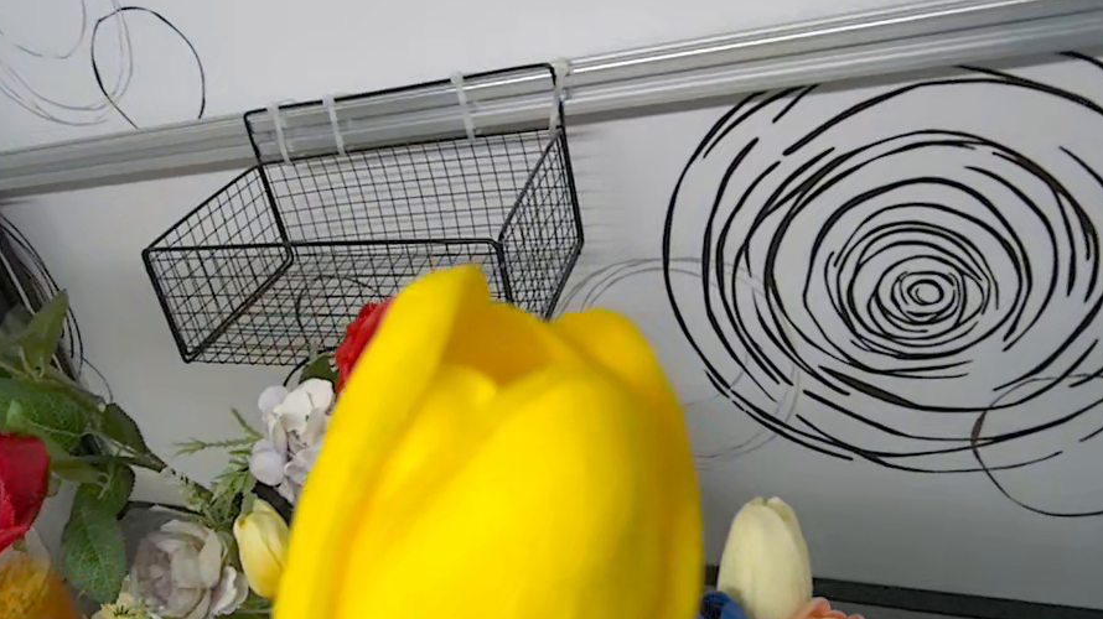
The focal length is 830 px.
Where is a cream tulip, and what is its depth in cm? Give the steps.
Position in the image: (767, 563)
Endpoints: (734, 597), (801, 530)
Size in the image = √((801 − 734)² + (597 − 530)²) = 95 px
Physical size ≈ 3.4 cm
Depth = focal length × physical size ÷ size in the image = 830 × 3.4 ÷ 95 = 29.7 cm
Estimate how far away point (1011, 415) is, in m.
0.584
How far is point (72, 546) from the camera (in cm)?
41.6
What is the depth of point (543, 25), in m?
0.573
